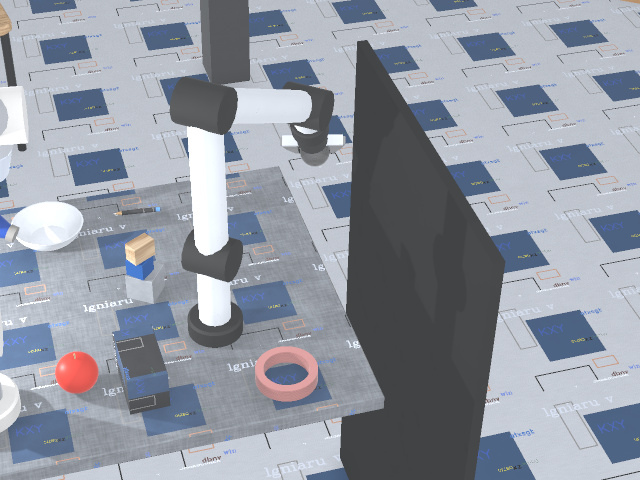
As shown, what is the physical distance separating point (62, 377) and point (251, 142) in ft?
7.45

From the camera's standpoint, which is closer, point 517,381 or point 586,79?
point 517,381

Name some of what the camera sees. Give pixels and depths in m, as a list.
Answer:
- cube (147, 286): 2.230 m
- box (141, 369): 2.026 m

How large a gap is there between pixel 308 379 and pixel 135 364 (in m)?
0.28

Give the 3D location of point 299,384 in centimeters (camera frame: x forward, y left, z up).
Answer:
(207.6, 3.3, -23.2)

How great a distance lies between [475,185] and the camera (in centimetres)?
408.8

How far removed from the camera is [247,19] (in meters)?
4.38

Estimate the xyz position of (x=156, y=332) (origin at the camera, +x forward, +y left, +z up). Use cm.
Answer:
(219.8, 27.8, -15.7)

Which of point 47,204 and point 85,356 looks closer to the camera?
point 85,356

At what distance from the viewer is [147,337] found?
2082 mm

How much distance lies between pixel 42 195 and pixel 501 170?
145.1cm

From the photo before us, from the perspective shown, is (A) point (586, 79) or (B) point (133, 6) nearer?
(A) point (586, 79)

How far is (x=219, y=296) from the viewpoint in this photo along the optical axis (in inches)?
83.56

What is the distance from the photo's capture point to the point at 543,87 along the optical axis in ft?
14.89

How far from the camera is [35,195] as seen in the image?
4007mm

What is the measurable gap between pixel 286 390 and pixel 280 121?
43.5 cm

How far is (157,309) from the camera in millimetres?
2243

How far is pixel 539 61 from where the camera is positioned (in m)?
4.67
